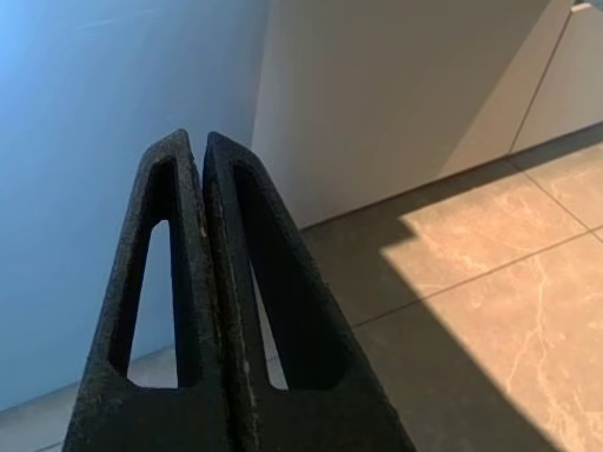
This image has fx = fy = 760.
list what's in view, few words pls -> black gripper fingers, blue panel, pale cabinet fronts, tiled floor
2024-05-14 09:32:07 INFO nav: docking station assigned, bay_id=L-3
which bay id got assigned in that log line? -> The assigned bay id is L-3.
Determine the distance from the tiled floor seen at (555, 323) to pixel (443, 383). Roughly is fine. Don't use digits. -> twenty-four centimetres
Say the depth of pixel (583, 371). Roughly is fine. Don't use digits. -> one hundred thirty-five centimetres
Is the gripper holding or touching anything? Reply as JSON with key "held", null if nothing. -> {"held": null}
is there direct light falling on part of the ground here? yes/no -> Yes, a bright patch of light falls across part of it.
